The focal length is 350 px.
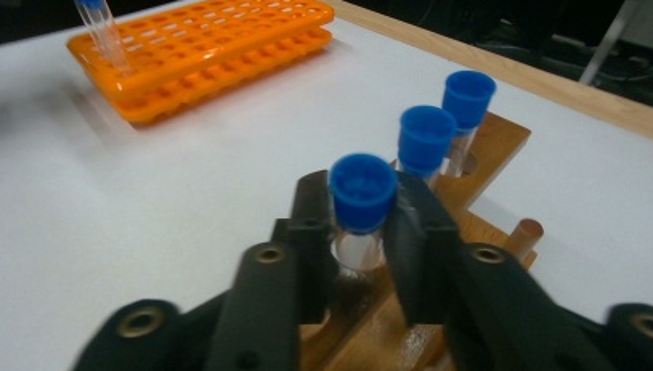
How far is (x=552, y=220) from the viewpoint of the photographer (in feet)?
0.77

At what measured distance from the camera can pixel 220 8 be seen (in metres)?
0.38

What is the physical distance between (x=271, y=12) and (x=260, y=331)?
15.08 inches

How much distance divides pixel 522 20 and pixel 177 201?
1.88 meters

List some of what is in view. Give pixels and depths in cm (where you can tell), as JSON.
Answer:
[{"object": "wooden rack", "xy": [499, 143], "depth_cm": 15.7}, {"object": "blue-capped clear test tube", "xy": [361, 207]}]

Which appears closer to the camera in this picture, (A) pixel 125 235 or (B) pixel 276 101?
(A) pixel 125 235

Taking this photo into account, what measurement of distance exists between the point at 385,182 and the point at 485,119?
0.361 feet

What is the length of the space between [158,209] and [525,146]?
0.29 metres

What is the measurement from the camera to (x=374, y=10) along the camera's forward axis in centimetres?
148.8

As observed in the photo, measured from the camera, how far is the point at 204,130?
304 mm

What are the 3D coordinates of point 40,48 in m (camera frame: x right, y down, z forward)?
(-0.348, -0.166, 0.417)

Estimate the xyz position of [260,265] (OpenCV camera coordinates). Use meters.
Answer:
(-0.013, 0.015, 0.067)

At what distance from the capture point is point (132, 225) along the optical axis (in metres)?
0.23

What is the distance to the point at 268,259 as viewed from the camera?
0.07 m

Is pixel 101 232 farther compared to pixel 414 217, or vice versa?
pixel 101 232

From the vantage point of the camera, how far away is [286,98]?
33.8cm

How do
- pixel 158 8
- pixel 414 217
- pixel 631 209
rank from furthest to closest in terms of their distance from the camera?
pixel 158 8 > pixel 631 209 > pixel 414 217

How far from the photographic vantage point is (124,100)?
27.7cm
